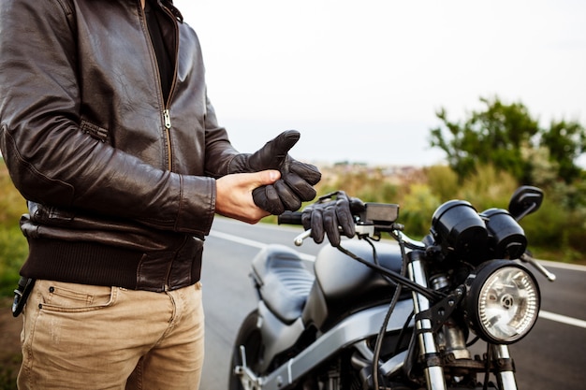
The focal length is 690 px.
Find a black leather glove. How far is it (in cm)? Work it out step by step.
Location: (288, 170)
Opposite edges: (257, 151), (304, 201)
Span in the image = √((304 - 257)² + (201 - 151)²) = 69 px
Physical span ≈ 14.8 cm
Depth = focal length × physical span / span in the image = 690 × 14.8 / 69 = 148.0 cm
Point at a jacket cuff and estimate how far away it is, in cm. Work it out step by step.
Location: (196, 205)
Opposite edges: (193, 233), (199, 176)
Span in the image = √((199 - 193)² + (233 - 176)²) = 57 px
Physical span ≈ 12.2 cm
Depth = focal length × physical span / span in the image = 690 × 12.2 / 57 = 147.7 cm
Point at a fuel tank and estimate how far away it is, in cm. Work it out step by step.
Location: (349, 281)
Opposite edges: (303, 318), (396, 244)
Span in the image = √((396 - 303)² + (318 - 244)²) = 119 px
Physical span ≈ 34.0 cm
Depth = focal length × physical span / span in the image = 690 × 34.0 / 119 = 197.1 cm
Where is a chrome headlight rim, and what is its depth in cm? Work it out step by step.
Location: (505, 300)
Opposite edges: (496, 343), (505, 260)
Span in the image = √((505 - 496)² + (343 - 260)²) = 83 px
Physical span ≈ 18.5 cm
Depth = focal length × physical span / span in the image = 690 × 18.5 / 83 = 153.8 cm
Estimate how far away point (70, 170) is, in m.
1.38
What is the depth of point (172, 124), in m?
1.58
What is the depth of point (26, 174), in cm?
137.6
